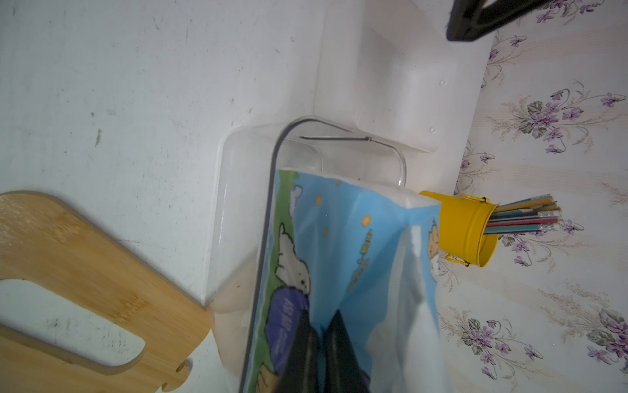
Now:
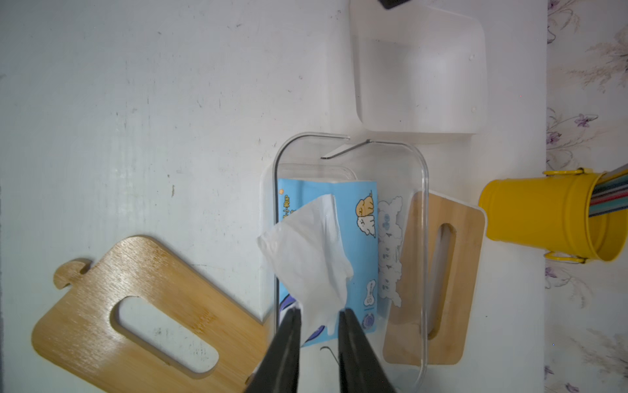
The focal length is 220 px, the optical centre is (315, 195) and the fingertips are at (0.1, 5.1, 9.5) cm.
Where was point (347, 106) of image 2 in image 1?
[343, 94]
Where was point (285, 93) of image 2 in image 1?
[271, 52]
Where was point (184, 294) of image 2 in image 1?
[104, 276]
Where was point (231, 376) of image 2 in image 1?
[160, 366]
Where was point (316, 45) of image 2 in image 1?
[316, 12]
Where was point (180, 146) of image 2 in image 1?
[119, 77]
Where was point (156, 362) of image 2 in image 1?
[50, 363]
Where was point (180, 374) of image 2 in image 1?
[88, 372]
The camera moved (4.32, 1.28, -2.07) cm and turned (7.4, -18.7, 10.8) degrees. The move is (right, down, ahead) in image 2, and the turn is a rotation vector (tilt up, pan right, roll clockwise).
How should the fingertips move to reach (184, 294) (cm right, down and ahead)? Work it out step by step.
In image 1: (104, 276)
Lens distortion: small
Corrected for the turn = (104, 276) rotated by (-7.4, 18.7, -10.8) degrees = (221, 317)
Shift in x = 221 − 184 = 37 px
Pixels from centre = 221 − 315 = -94 px
Depth = (focal length × move right − pixels from centre × move ahead) ÷ shift = (220 × 4.32 − (-94) × (-2.07)) ÷ 37 = (950.4 − 194.58) ÷ 37 = 755.82 ÷ 37 = 20.4 cm
Right of the camera ≈ -12.1 cm
Down from the camera ≈ 8.6 cm
From the fingertips = (right, down, depth) − fingertips = (-12.1, 8.6, 20.4) − (0.1, 5.1, 9.5) = (-12.2, 3.5, 10.9) cm
Between the fingers? no
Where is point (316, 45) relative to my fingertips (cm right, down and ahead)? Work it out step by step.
In image 1: (316, 12)
Lens distortion: small
Corrected for the turn = (316, 12) rotated by (-7.4, 18.7, -10.8) degrees = (356, 47)
Shift in x = 356 − 316 = 40 px
Pixels from centre = 356 − 315 = 41 px
Depth = (focal length × move right − pixels from centre × move ahead) ÷ shift = (220 × 4.32 − 41 × (-2.07)) ÷ 40 = (950.4 − (-84.87)) ÷ 40 = 1035.27 ÷ 40 = 25.9 cm
Right of the camera ≈ 0.2 cm
Down from the camera ≈ -16.5 cm
From the fingertips = (right, down, depth) − fingertips = (0.2, -16.5, 25.9) − (0.1, 5.1, 9.5) = (0.1, -21.6, 16.4) cm
Between the fingers? no
